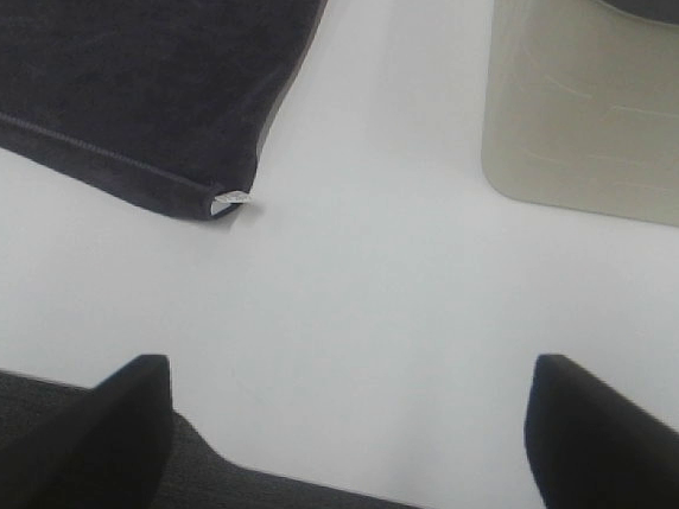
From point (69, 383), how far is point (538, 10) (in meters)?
0.337

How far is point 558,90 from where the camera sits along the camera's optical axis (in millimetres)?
313

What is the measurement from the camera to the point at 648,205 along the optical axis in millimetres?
397

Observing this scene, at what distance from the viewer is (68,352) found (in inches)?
14.66

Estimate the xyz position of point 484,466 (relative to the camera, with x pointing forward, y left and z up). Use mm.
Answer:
(351, -85, -124)

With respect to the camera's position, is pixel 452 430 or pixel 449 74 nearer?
pixel 452 430

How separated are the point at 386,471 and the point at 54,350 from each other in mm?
215

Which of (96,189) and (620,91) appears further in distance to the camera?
(96,189)

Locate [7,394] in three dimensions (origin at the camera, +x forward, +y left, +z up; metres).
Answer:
(0.364, 0.198, -0.083)

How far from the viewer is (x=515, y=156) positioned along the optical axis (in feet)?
1.263

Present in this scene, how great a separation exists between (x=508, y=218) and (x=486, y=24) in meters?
0.184

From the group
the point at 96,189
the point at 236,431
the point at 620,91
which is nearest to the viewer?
the point at 620,91

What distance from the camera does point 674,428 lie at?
14.32 inches

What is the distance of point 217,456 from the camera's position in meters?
0.350

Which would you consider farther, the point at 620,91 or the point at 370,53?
the point at 370,53

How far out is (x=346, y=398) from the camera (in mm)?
365

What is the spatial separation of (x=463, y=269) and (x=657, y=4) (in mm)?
204

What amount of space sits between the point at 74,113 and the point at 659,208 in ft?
1.373

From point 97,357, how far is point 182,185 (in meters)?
0.123

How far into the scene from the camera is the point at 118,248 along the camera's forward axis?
1.318 ft

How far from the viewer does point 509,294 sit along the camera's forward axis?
397 mm

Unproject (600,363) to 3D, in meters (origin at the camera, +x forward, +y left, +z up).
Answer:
(0.379, -0.166, -0.069)

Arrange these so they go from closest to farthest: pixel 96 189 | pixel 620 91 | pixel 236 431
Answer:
pixel 620 91 < pixel 236 431 < pixel 96 189
